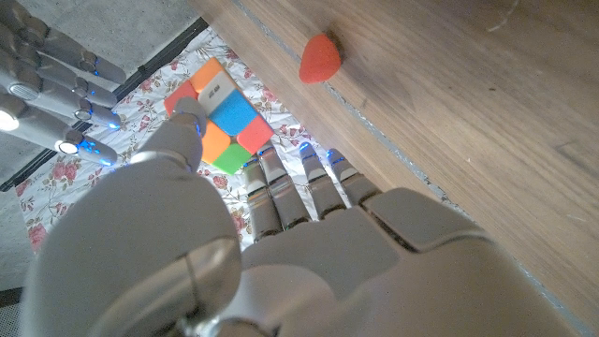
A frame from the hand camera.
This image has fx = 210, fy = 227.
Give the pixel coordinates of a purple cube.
This photo doesn't show any purple cube.
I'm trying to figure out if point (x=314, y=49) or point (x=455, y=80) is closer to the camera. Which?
point (x=455, y=80)
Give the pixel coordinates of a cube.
(x=220, y=114)
